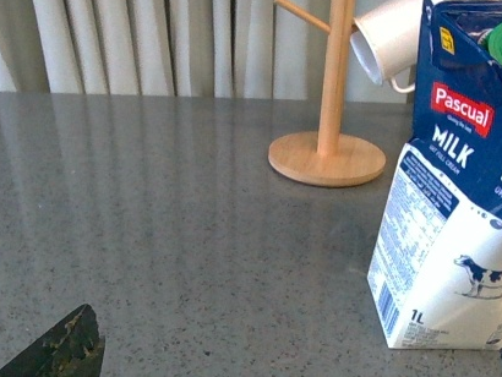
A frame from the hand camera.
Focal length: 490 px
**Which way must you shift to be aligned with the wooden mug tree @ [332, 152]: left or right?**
Confirmed: right.

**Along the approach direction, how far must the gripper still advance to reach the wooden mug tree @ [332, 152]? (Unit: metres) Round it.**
The wooden mug tree @ [332, 152]: 0.41m.

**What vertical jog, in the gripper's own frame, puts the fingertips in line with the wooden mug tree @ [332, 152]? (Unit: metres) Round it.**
It's 0.14m down in the gripper's frame.

